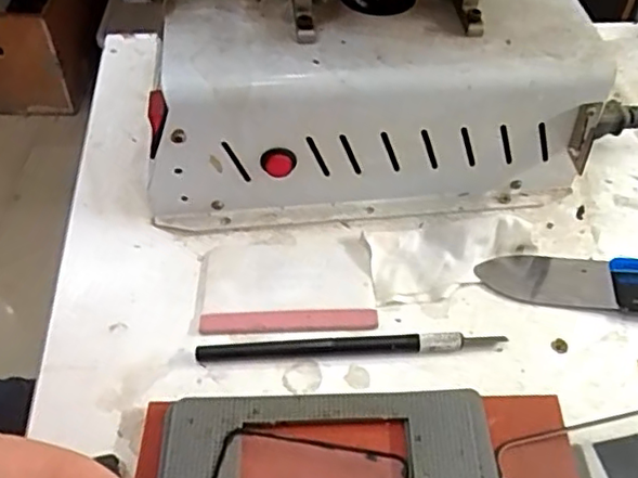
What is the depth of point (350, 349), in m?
0.295
